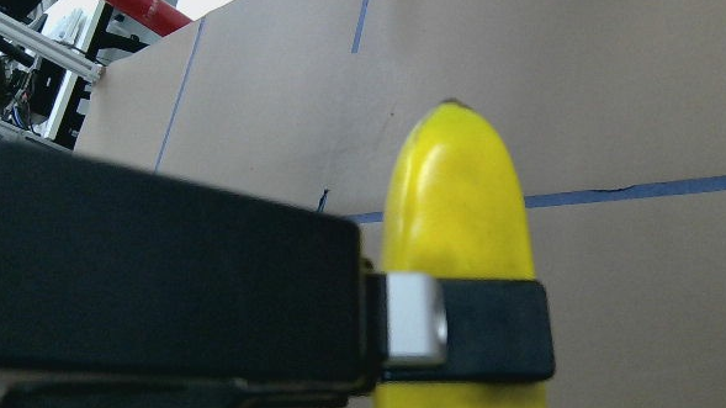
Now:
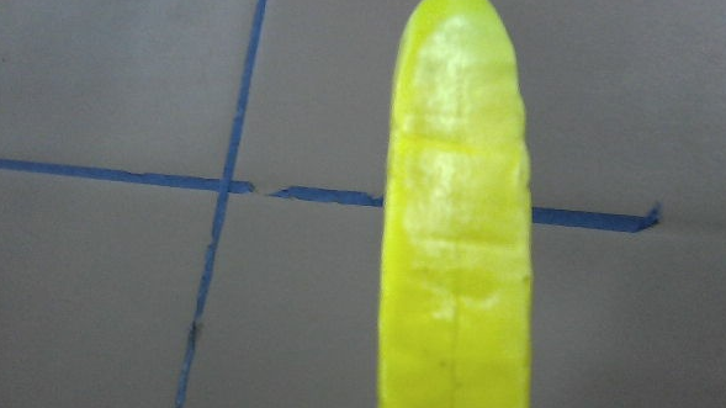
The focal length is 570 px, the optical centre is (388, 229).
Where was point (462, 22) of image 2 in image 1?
moved
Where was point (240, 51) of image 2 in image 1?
out of view
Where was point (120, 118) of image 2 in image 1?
[569, 134]
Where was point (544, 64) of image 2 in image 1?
out of view
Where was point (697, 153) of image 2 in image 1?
out of view
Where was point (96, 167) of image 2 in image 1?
[545, 193]
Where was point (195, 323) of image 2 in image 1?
out of view
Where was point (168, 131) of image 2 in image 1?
[652, 132]
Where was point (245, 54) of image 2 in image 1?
out of view
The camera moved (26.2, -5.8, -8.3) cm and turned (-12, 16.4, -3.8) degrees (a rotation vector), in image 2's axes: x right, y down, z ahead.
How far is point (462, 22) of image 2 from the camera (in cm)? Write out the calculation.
Same point in image 1: it moved, so can't triangulate
Depth by eye ≈ 14.2 cm
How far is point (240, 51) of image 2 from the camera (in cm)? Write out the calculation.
Same point in image 1: out of view, so can't triangulate
Depth by eye ≈ 47.5 cm
